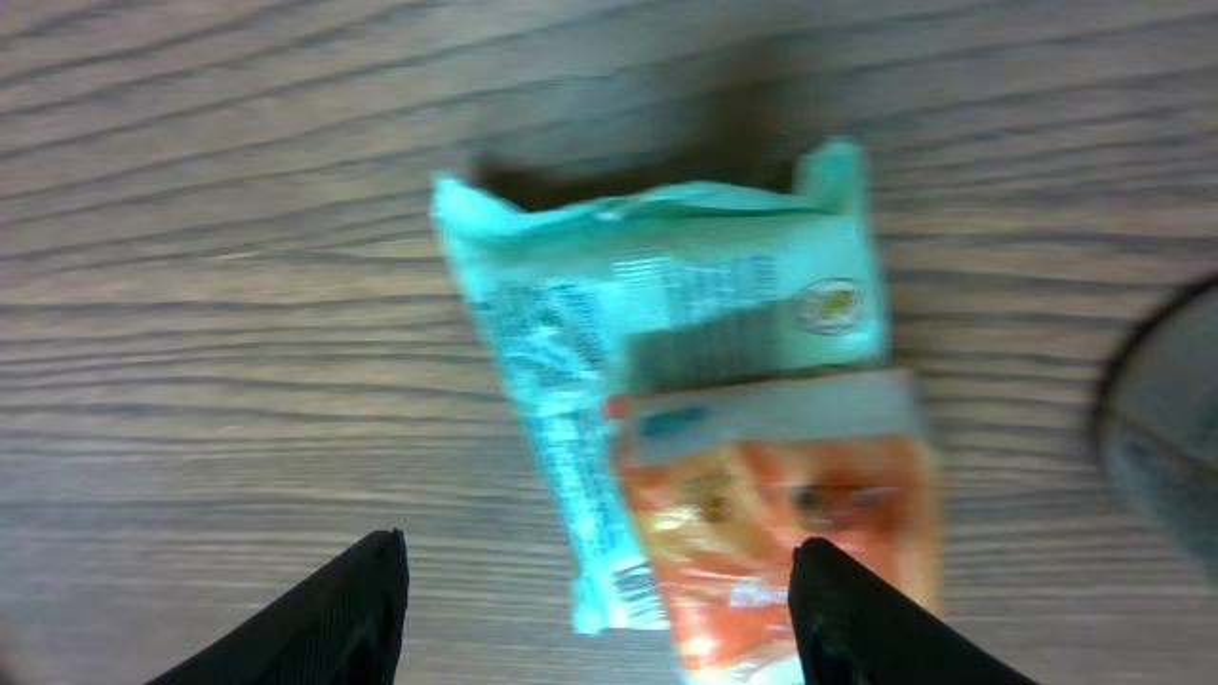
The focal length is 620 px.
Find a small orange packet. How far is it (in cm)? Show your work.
Location: (764, 465)
Opposite edges: (645, 550), (937, 512)
Apparent span = sqrt((937 - 645)^2 + (550 - 512)^2) = 294 px
Real span: about 4.9 cm
Depth = focal length * real span / apparent span = 620 * 4.9 / 294 = 10.3 cm
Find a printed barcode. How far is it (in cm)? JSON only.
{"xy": [632, 579], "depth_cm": 14.9}
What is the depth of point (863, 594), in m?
0.072
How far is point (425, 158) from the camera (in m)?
0.131
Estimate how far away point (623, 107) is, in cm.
12.2
